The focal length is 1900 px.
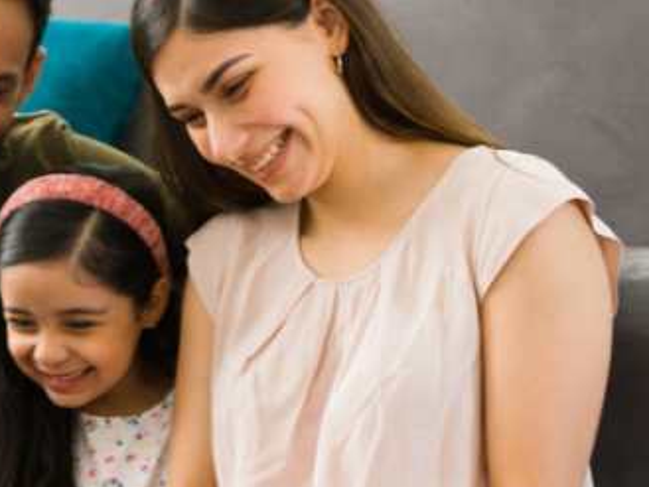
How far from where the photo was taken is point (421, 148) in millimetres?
1322

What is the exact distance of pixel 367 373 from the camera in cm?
125

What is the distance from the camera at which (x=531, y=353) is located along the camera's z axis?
3.97ft

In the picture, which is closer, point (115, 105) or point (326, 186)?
point (326, 186)

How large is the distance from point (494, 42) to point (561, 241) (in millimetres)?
999

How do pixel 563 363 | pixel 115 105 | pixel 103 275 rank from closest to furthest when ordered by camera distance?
pixel 563 363, pixel 103 275, pixel 115 105

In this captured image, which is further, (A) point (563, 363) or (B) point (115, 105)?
(B) point (115, 105)

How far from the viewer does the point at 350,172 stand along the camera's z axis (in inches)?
51.8

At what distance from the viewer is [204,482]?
1.35m

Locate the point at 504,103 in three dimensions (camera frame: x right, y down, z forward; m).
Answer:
(0.20, -0.16, 2.19)

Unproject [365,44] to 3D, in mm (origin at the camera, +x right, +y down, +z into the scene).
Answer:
(27, -133, 1300)

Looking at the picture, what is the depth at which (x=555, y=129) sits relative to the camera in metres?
2.16

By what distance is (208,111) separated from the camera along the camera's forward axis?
1.27 m

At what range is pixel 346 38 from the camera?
51.1 inches

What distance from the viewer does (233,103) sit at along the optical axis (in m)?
1.26

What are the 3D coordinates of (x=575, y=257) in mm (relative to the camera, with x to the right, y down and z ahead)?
(157, 9, 1238)

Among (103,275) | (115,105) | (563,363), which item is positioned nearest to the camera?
(563,363)

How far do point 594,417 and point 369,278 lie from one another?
17 centimetres

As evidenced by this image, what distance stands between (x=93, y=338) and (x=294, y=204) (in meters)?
0.19

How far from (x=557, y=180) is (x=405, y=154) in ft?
0.36

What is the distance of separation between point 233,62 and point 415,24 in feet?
3.35

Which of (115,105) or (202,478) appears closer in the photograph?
(202,478)

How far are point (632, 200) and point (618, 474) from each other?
57 cm
